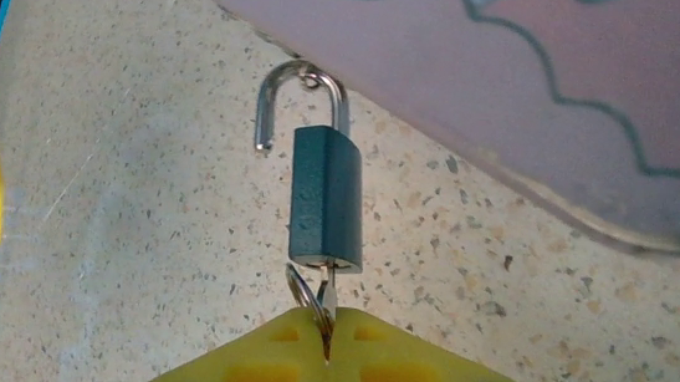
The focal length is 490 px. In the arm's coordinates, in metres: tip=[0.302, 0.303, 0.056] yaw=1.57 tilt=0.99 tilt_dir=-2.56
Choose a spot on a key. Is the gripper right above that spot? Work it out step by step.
Key: pixel (328, 290)
Going straight down, the gripper lands at: (441, 329)
Error right in the picture ≈ 0.005 m, ignoring height (the point only appears left of the landing spot because of the viewpoint)
Error up in the picture ≈ 0.008 m
Picture right, in the arm's axes = (cos(yaw), sin(yaw)) = (cos(1.57), sin(1.57)) = (0.001, 1.000)
Picture up, in the arm's axes = (-sin(yaw), cos(yaw)) = (-1.000, 0.001)
Move = error right * picture right + error up * picture up = 0.005 * (0.001, 1.000) + 0.008 * (-1.000, 0.001) = (-0.008, 0.005) m
Target = tip + move = (0.302, 0.303) + (-0.008, 0.005) = (0.294, 0.308) m
Length of the move = sqrt((-0.008)^2 + 0.005^2) = 0.009 m
Lined up (within 0.02 m)? 0.009 < 0.02, so yes
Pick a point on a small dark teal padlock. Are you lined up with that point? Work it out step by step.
Small dark teal padlock: pixel (326, 199)
Going straight down, the gripper lands at: (441, 329)
Error right in the picture ≈ 0.010 m, ignoring height (the point only appears left of the landing spot because of the viewpoint)
Error up in the picture ≈ 0.023 m
Picture right, in the arm's axes = (cos(yaw), sin(yaw)) = (cos(1.57), sin(1.57)) = (0.001, 1.000)
Picture up, in the arm's axes = (-sin(yaw), cos(yaw)) = (-1.000, 0.001)
Move = error right * picture right + error up * picture up = 0.010 * (0.001, 1.000) + 0.023 * (-1.000, 0.001) = (-0.023, 0.010) m
Target = tip + move = (0.302, 0.303) + (-0.023, 0.010) = (0.279, 0.313) m
Length of the move = sqrt((-0.023)^2 + 0.010^2) = 0.025 m
Lined up (within 0.02 m)? 0.025 >= 0.02, so no
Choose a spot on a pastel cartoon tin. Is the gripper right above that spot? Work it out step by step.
Pastel cartoon tin: pixel (519, 39)
Going straight down, the gripper lands at: (441, 329)
Error right in the picture ≈ 0.051 m
Error up in the picture ≈ 0.031 m
Picture right, in the arm's axes = (cos(yaw), sin(yaw)) = (cos(1.57), sin(1.57)) = (0.001, 1.000)
Picture up, in the arm's axes = (-sin(yaw), cos(yaw)) = (-1.000, 0.001)
Move = error right * picture right + error up * picture up = 0.051 * (0.001, 1.000) + 0.031 * (-1.000, 0.001) = (-0.031, 0.051) m
Target = tip + move = (0.302, 0.303) + (-0.031, 0.051) = (0.271, 0.354) m
Length of the move = sqrt((-0.031)^2 + 0.051^2) = 0.060 m
Lined up (within 0.02 m)? 0.060 >= 0.02, so no
